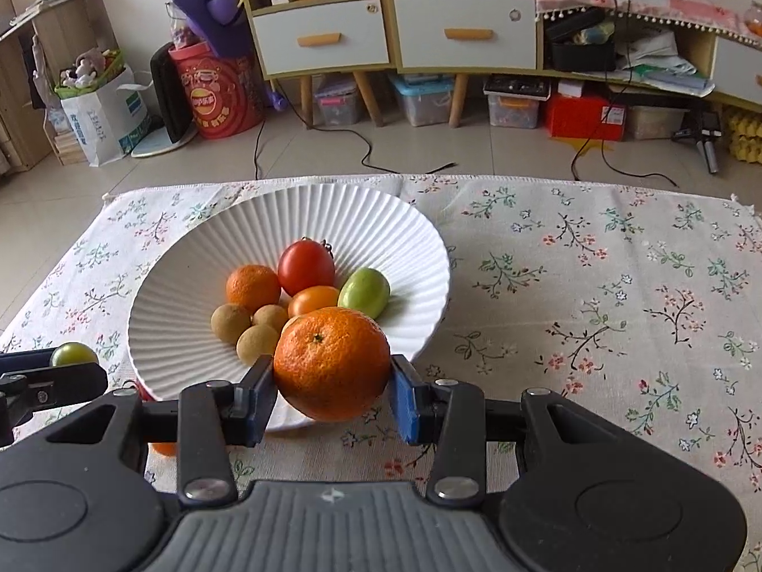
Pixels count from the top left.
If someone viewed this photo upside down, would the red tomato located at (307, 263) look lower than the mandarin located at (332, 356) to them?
yes
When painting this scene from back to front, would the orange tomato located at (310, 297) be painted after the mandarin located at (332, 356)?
no
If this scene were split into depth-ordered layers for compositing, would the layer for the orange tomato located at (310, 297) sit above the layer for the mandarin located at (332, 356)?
no
